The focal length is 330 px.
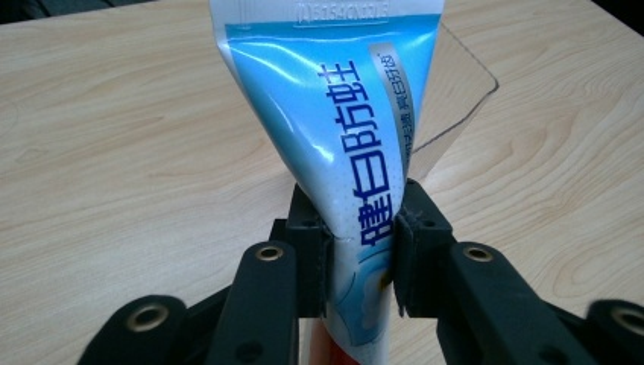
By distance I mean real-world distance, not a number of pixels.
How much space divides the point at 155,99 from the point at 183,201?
114 millimetres

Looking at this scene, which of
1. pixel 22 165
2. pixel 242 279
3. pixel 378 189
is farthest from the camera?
pixel 22 165

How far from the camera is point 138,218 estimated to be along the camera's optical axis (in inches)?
9.80

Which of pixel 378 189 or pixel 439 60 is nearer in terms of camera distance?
pixel 378 189

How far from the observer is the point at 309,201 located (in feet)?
0.30

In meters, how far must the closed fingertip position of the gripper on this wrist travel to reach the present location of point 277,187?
0.17

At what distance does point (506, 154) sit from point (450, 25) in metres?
0.20

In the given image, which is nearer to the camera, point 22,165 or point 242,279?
point 242,279

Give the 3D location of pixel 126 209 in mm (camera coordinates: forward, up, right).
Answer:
(251, -20, -150)

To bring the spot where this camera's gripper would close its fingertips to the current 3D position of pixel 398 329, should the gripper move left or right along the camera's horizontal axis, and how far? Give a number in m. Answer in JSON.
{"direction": "right", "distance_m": 0.044}

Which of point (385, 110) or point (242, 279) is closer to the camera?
point (242, 279)

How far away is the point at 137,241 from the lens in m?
0.24

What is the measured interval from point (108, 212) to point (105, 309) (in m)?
0.07

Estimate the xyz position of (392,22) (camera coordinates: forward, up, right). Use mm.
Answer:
(88, 43, 19)

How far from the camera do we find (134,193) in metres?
0.26

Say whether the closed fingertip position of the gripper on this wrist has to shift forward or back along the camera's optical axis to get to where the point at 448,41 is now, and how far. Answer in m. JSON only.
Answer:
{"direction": "forward", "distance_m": 0.110}

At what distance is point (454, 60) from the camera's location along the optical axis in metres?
0.23

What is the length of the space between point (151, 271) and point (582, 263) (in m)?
0.34

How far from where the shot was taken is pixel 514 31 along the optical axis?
43.1 cm

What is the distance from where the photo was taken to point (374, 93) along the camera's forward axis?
3.33 inches

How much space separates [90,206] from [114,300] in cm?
7.8

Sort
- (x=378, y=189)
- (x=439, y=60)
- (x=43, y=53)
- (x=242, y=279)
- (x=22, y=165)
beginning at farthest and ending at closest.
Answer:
(x=43, y=53) → (x=22, y=165) → (x=439, y=60) → (x=378, y=189) → (x=242, y=279)

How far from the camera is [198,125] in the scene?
298 mm

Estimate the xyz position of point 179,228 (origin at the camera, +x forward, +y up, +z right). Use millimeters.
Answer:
(248, -35, -108)

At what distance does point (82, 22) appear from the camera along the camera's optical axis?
34.9cm

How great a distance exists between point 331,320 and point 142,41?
0.37 m

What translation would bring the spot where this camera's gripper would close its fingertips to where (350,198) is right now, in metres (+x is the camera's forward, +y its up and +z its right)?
(-0.031, 0.004, -0.003)
